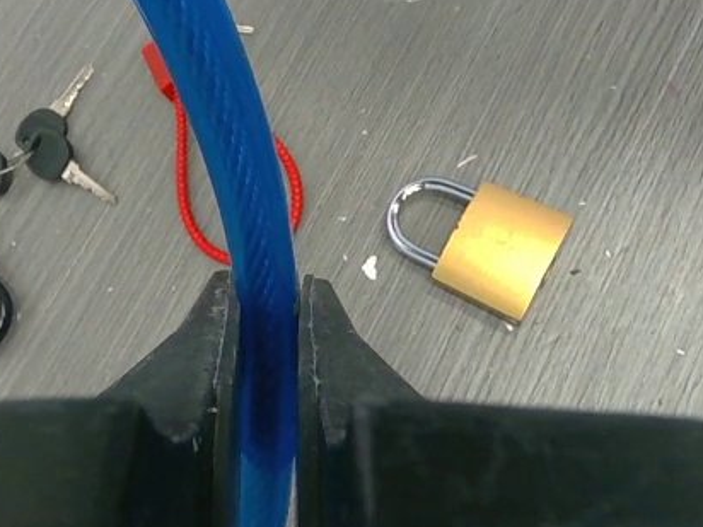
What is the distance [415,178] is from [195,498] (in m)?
0.257

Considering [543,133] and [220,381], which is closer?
[220,381]

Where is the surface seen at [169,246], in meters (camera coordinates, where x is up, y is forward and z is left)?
(0.008, 0.326, 0.090)

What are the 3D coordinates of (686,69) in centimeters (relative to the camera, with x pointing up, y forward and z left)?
(8.4, 29.8, -14.3)

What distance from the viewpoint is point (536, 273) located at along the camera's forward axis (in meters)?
0.267

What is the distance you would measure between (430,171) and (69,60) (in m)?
0.230

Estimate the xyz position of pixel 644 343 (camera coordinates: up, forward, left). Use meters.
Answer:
(-0.030, 0.270, -0.110)

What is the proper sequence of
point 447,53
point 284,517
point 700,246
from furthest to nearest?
point 447,53 > point 700,246 > point 284,517

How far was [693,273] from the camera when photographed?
0.274m

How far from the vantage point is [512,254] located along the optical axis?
271 mm

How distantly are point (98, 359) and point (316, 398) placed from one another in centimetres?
26.2

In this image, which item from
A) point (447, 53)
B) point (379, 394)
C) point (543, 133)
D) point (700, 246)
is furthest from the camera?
point (447, 53)

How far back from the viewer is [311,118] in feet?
1.082

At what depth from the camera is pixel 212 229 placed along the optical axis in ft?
1.061

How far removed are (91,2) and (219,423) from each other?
0.382m

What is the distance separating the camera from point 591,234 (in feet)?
0.938

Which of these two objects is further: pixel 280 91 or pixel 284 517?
pixel 280 91

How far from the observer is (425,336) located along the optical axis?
0.943 feet

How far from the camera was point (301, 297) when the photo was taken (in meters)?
0.127

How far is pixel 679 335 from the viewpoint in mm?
268

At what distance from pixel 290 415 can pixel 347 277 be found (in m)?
0.183

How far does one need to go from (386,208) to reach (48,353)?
18.1 centimetres

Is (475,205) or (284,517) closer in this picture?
(284,517)
